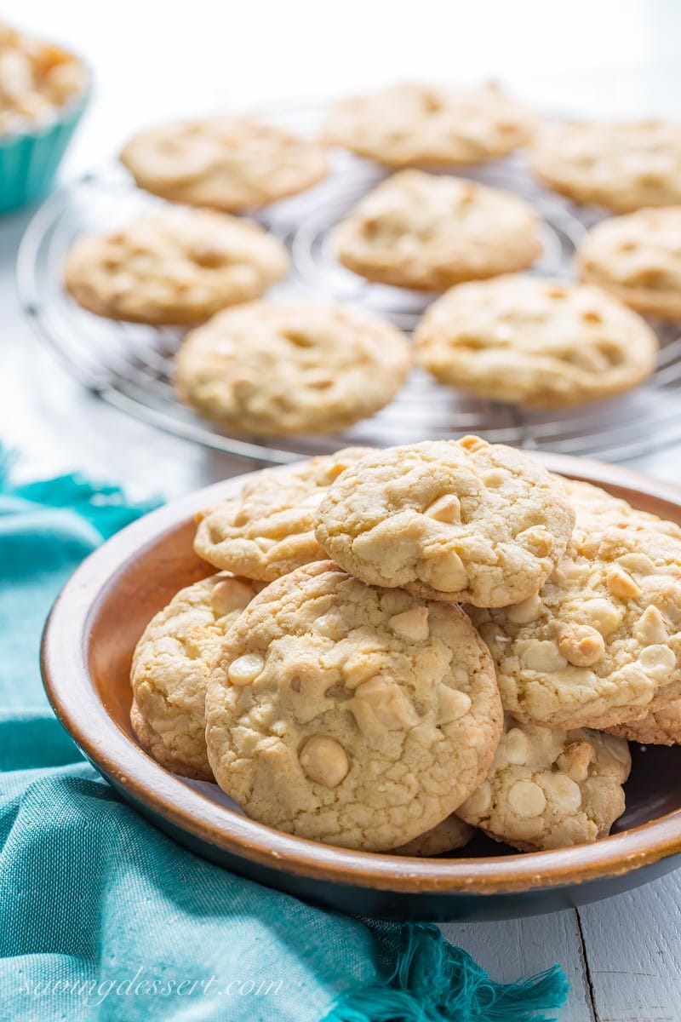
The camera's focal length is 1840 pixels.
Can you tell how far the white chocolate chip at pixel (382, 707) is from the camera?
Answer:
roughly 42.5 centimetres
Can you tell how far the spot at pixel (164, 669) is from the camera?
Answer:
roughly 46.7 centimetres
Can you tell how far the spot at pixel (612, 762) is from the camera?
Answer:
roughly 45.6 centimetres
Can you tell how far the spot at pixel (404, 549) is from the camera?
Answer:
roughly 43.2 centimetres
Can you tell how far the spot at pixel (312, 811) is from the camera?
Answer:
roughly 42.4 centimetres
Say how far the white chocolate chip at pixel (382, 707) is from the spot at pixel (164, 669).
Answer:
roughly 6.9 centimetres
